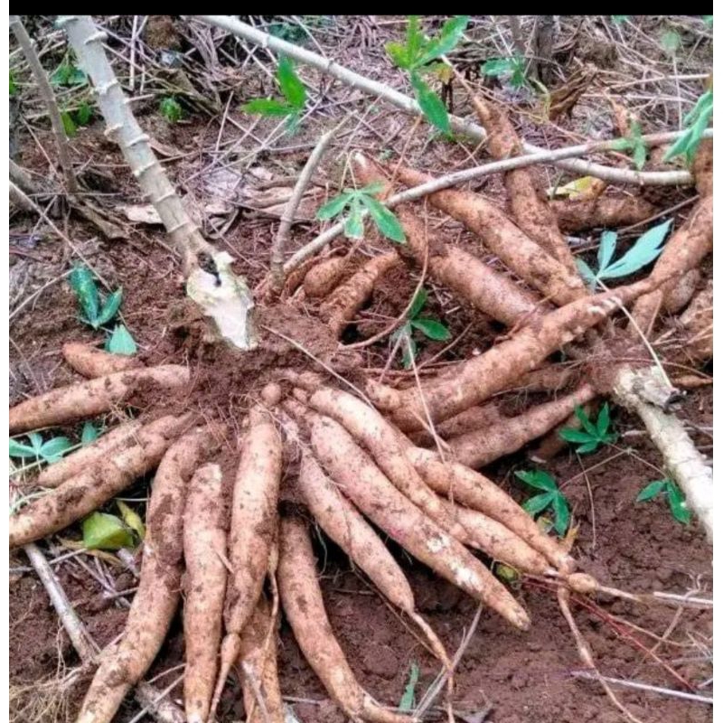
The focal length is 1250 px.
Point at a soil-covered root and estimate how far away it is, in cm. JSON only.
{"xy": [249, 530], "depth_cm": 171.1}
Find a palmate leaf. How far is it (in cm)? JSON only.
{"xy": [384, 219], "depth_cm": 181.2}
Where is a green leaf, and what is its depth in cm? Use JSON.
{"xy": [639, 252], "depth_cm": 198.7}
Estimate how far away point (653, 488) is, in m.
1.80
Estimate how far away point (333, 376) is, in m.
1.85
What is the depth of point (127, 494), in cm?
187.2
